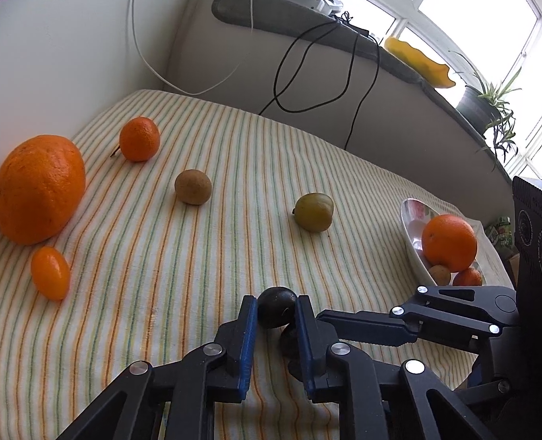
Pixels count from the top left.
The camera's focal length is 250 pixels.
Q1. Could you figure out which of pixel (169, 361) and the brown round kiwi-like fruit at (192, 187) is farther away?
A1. brown round kiwi-like fruit at (192, 187)

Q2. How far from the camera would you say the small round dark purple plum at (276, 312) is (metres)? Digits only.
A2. 0.114

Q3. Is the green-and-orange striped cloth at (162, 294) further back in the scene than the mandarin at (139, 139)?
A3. no

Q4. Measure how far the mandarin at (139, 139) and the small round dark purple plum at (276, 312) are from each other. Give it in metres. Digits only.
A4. 0.159

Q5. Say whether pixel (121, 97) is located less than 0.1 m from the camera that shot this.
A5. no

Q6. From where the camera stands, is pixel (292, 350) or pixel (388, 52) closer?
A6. pixel (292, 350)

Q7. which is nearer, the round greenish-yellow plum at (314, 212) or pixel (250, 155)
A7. round greenish-yellow plum at (314, 212)

